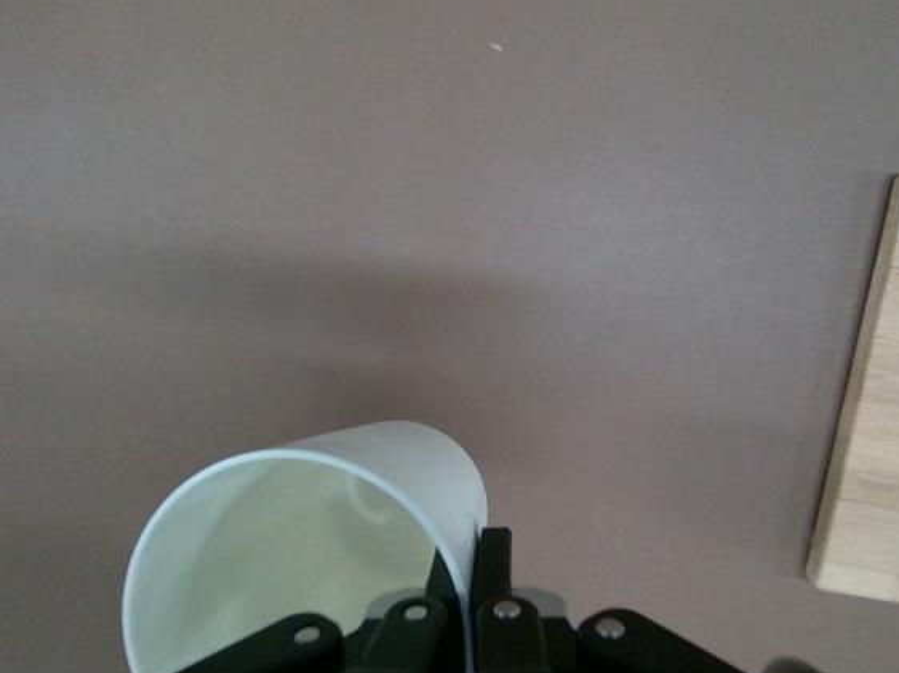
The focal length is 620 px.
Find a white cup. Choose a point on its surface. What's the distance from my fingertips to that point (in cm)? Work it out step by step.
Where the fingertips would meet: at (474, 560), depth: about 16.4 cm
White cup: at (328, 523), depth: about 20.0 cm
Forward = object depth - fingertip depth = 20.0 - 16.4 = 3.6 cm
Right of the fingertips: about -5.0 cm
Down from the fingertips: about 0.1 cm
Straight-line distance = sqrt(forward^2 + right^2 + down^2) = sqrt(3.6^2 + (-5.0)^2 + 0.1^2) = 6.2 cm
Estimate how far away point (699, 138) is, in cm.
33.6
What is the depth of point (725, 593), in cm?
36.4
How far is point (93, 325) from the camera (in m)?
0.350
